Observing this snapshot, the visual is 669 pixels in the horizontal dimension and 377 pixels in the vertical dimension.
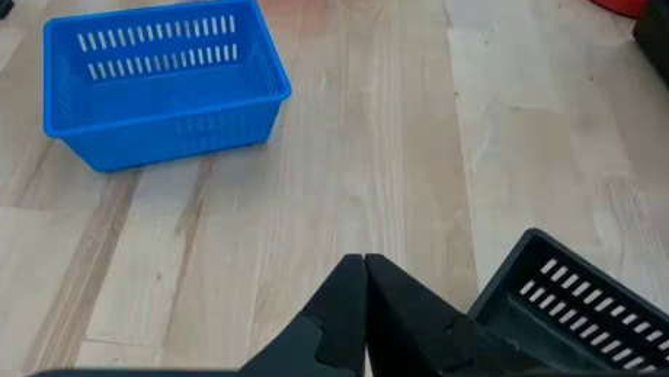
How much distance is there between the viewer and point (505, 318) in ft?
0.962

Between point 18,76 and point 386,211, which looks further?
point 18,76

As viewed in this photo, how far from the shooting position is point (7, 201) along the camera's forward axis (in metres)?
0.299

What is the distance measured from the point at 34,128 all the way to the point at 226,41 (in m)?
0.157

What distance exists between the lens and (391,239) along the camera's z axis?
0.318 m

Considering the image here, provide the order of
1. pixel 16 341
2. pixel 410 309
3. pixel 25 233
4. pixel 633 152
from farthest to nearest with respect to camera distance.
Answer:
pixel 633 152, pixel 25 233, pixel 16 341, pixel 410 309

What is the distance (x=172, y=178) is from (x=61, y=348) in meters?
0.126

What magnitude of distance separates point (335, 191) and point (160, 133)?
0.404 feet

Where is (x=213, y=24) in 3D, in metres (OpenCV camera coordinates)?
(-0.094, -0.127, 0.363)

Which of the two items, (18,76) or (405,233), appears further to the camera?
(18,76)

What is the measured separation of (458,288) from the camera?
0.996 ft

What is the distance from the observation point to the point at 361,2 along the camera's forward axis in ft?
1.545

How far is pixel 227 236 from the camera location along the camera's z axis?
0.999 ft

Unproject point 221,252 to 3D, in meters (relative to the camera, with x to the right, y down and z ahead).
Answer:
(-0.072, 0.041, 0.298)

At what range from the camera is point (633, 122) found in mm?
414

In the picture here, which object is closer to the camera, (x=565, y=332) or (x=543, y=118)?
(x=565, y=332)

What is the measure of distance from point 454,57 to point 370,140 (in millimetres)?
136

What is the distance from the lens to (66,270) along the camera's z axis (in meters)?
0.278

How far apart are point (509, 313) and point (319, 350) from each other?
0.265 metres

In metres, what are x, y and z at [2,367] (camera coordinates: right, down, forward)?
(-0.178, 0.096, 0.243)

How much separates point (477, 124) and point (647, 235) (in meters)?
0.146

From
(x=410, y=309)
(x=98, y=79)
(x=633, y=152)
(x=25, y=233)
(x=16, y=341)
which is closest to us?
(x=410, y=309)

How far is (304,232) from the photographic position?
31.4cm
